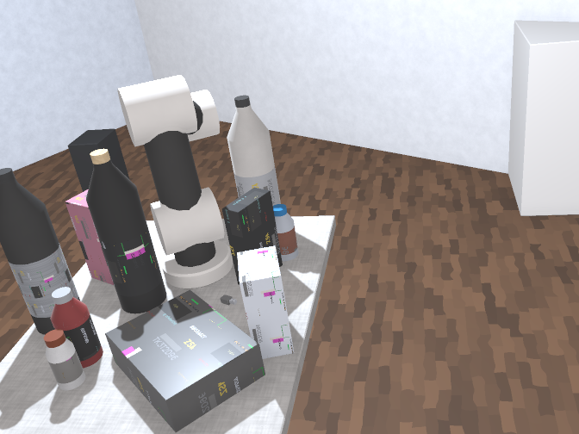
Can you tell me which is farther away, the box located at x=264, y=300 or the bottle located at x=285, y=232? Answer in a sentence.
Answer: I think the bottle.
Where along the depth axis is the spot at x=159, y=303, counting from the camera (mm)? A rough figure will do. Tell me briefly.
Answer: Roughly 1169 mm.
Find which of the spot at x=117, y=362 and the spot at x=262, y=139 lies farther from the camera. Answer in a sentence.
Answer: The spot at x=262, y=139 sits farther back.
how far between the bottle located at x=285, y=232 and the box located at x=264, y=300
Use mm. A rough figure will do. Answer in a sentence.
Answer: The distance is about 294 mm.
